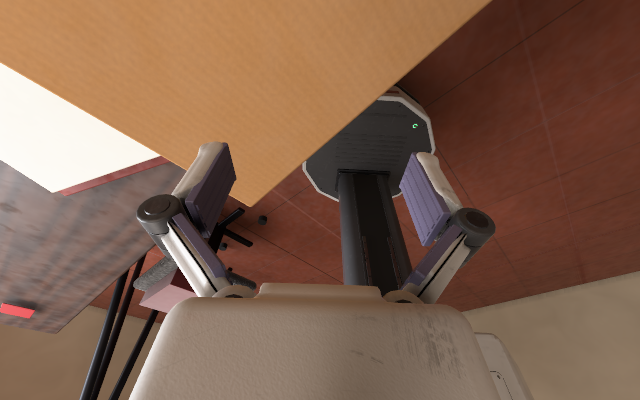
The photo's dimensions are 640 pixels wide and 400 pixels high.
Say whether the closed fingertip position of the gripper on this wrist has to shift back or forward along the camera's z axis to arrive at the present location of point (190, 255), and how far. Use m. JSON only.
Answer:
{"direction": "back", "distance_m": 0.057}

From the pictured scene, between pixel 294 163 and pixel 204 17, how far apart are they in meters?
0.186

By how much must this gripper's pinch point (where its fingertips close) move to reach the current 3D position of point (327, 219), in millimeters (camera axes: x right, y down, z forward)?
(53, 159, 1571)

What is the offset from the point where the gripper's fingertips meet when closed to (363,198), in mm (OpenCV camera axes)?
(173, 14, 817)

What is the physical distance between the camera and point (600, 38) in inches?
36.28

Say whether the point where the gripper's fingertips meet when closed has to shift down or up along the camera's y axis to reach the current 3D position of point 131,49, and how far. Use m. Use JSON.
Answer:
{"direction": "up", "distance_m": 0.129}

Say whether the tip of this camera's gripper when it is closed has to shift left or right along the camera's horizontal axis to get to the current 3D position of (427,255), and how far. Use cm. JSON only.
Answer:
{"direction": "right", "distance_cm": 3.8}

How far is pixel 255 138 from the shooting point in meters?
0.316

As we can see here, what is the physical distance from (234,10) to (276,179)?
20.3 centimetres

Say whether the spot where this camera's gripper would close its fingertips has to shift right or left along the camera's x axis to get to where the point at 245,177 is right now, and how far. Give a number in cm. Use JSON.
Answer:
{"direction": "left", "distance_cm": 11.0}

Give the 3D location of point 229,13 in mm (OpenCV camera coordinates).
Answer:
(-86, -177, 228)

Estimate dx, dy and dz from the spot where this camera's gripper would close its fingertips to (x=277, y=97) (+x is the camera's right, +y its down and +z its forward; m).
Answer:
(-0.050, -0.102, 0.149)

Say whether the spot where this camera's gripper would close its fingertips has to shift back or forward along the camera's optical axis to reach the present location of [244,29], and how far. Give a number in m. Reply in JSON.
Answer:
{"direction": "forward", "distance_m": 0.102}

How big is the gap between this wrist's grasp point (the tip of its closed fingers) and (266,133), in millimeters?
203

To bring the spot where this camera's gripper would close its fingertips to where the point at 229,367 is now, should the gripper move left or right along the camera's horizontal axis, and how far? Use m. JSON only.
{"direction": "left", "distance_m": 0.017}

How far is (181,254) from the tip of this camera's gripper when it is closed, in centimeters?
8.0

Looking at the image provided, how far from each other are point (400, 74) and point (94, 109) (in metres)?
0.352

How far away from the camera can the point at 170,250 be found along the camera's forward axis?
0.284 feet

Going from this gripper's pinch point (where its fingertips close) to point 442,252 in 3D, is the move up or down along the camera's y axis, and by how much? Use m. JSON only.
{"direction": "down", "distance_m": 0.038}

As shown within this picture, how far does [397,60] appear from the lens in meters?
0.272
